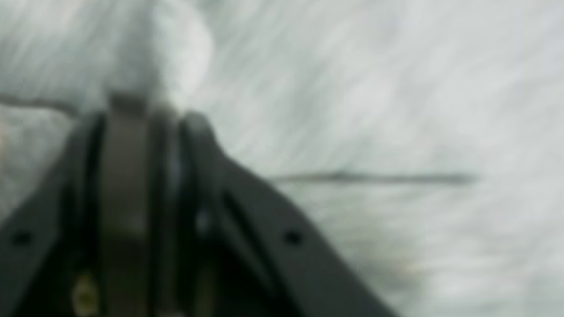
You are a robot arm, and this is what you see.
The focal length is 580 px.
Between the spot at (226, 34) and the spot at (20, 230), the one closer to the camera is the spot at (20, 230).
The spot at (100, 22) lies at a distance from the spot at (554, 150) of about 0.10 m.
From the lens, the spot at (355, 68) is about 0.13 m away.
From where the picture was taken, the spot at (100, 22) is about 0.13 m away.
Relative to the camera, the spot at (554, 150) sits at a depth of 0.14 m.
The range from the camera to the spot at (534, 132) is 0.14 m.
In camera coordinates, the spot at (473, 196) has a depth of 0.13 m.
